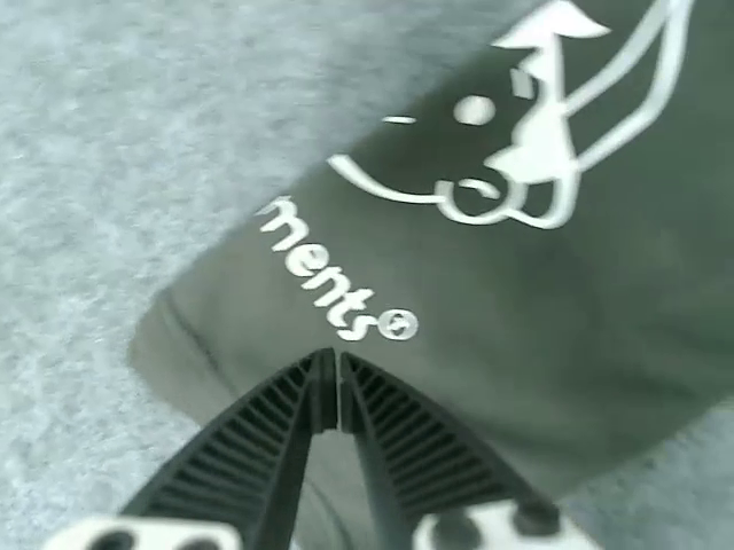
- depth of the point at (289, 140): 20.7 cm.
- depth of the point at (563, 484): 20.8 cm.
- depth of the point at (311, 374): 12.1 cm.
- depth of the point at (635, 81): 19.0 cm.
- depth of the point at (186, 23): 20.8 cm.
